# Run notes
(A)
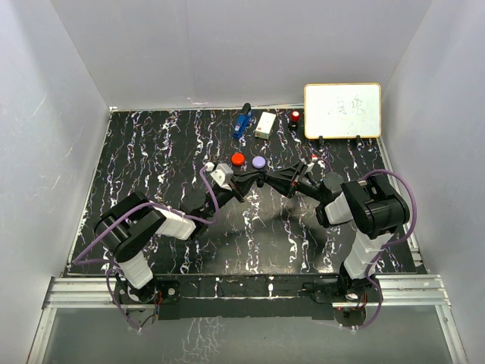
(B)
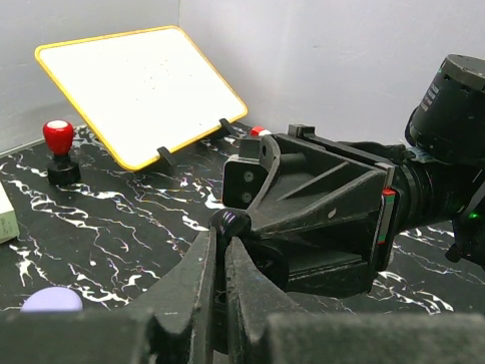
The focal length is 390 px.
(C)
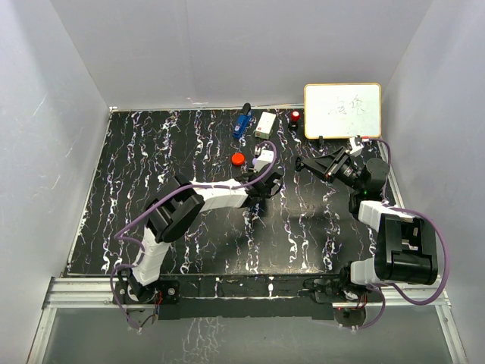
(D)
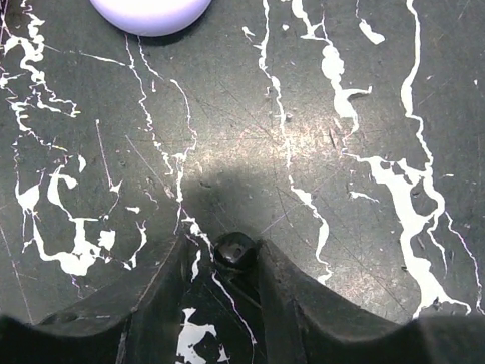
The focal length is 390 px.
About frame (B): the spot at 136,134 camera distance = 52.7 centimeters.
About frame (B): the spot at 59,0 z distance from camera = 56.4 centimeters.
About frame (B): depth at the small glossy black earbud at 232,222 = 15.3 centimeters.
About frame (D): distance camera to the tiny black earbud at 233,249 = 14.7 centimeters.
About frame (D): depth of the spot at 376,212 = 15.4 centimeters.
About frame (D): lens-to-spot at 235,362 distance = 15.0 centimeters.
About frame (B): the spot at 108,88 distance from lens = 54.0 centimeters.
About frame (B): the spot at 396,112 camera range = 62.0 centimeters.
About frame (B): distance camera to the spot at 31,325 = 3.2 centimeters.
